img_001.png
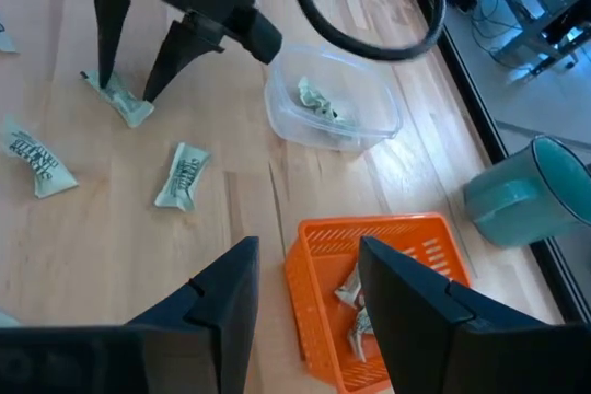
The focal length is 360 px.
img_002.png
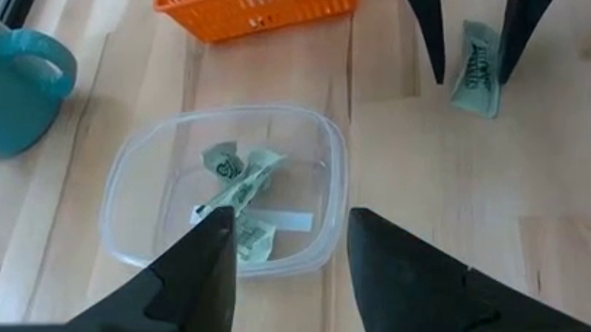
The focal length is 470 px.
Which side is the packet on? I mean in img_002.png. right
